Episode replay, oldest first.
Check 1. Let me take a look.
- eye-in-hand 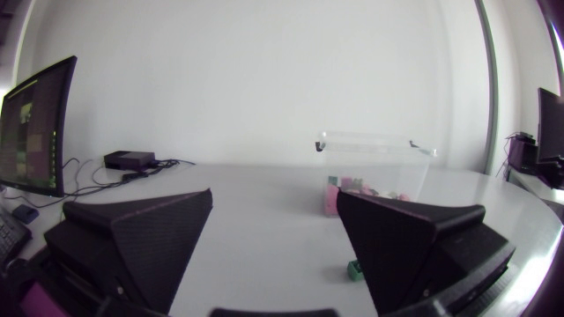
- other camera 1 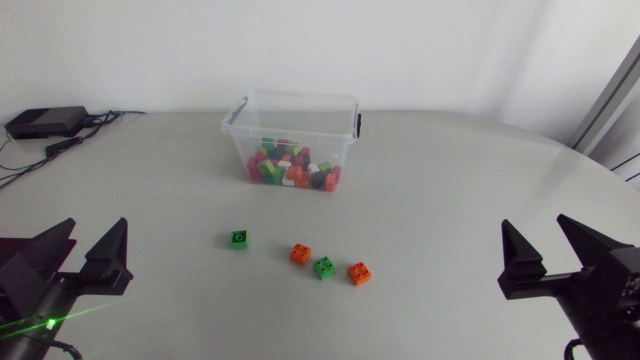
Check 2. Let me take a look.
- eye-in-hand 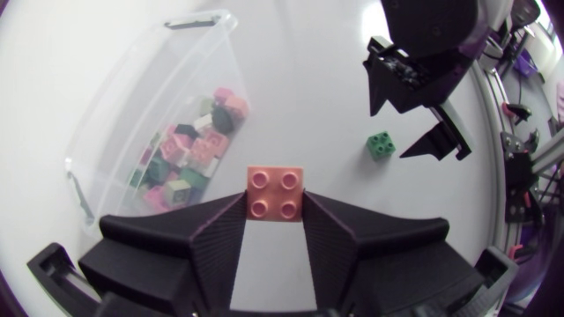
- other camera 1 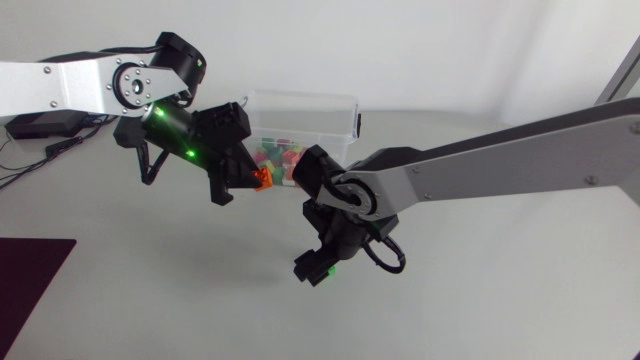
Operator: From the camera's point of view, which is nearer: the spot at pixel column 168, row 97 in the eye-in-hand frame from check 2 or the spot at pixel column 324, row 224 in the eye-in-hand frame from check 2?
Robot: spot at pixel column 324, row 224 in the eye-in-hand frame from check 2
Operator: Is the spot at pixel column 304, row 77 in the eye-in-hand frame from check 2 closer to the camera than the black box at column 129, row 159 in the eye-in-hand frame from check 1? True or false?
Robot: true
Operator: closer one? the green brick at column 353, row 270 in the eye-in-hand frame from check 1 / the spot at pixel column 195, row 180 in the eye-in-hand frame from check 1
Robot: green brick at column 353, row 270 in the eye-in-hand frame from check 1
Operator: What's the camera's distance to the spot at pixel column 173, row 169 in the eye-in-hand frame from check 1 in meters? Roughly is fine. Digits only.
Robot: 0.73
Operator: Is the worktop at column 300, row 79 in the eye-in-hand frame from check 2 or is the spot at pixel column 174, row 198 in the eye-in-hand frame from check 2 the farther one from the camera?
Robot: worktop at column 300, row 79 in the eye-in-hand frame from check 2
